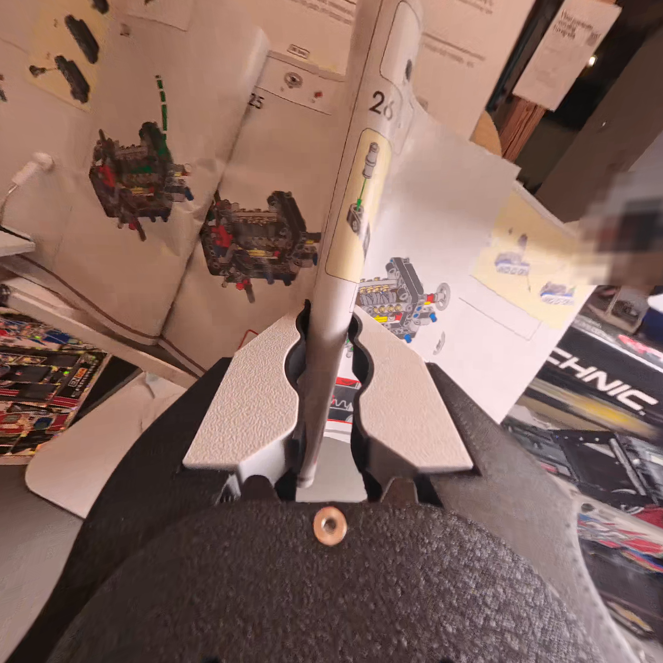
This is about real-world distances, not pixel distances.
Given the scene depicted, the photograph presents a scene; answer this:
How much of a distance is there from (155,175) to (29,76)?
0.11 metres

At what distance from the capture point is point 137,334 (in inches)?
6.94

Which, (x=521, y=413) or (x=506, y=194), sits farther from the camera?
(x=521, y=413)

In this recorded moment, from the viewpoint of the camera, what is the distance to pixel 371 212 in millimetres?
103

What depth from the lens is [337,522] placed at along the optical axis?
0.05 m

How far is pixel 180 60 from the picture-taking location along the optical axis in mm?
145

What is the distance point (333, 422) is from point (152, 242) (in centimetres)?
15.8

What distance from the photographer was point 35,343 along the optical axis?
338 mm

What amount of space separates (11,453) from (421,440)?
1.222 ft

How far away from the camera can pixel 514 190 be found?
16.0cm

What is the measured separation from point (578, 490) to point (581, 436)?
6.5 cm

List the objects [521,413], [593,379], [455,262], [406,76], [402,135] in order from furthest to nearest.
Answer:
[521,413], [593,379], [455,262], [402,135], [406,76]

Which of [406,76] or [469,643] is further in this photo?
[406,76]

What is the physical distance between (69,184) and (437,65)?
23.2 cm

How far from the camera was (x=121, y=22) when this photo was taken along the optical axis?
15.4 centimetres

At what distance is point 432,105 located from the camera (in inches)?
6.16

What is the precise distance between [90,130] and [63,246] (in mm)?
73

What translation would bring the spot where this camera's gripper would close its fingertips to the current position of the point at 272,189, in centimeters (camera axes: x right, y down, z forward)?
(-3.3, -6.7, 0.6)

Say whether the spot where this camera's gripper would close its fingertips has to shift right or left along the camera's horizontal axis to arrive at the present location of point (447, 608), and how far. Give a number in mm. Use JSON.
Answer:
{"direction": "right", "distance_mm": 17}

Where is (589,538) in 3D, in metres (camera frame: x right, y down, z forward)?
(0.261, 0.209, 0.281)

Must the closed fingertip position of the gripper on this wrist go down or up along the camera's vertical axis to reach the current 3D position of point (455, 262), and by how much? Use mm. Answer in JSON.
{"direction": "up", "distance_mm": 26}

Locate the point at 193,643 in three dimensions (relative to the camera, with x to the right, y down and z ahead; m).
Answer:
(-0.019, 0.042, 0.038)

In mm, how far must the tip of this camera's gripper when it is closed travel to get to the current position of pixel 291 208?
60

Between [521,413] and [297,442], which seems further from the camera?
[521,413]

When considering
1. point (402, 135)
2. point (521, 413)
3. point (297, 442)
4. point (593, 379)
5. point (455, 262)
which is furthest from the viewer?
point (521, 413)

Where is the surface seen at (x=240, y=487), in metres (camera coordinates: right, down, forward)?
(-0.021, 0.036, 0.064)

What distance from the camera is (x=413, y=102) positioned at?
0.14 m
